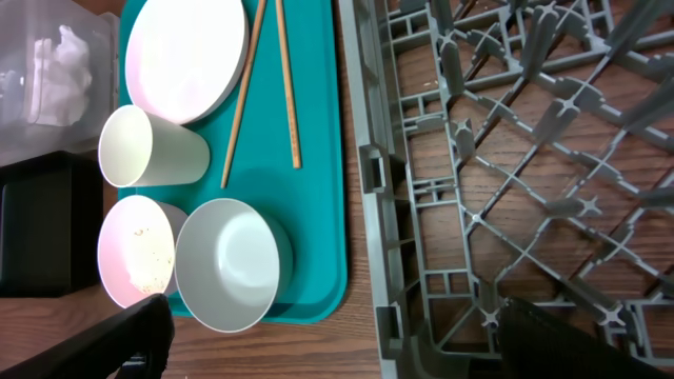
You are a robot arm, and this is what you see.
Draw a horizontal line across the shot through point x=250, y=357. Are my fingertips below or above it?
Above.
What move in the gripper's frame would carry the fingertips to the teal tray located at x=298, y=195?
1.4 inches left; 2.9 inches down; 9.0 inches forward.
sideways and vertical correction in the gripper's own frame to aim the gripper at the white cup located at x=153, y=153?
6.4 inches left; 1.0 inches down.
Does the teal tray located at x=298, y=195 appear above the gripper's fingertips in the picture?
Yes.
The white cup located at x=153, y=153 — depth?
Approximately 11.9 inches.
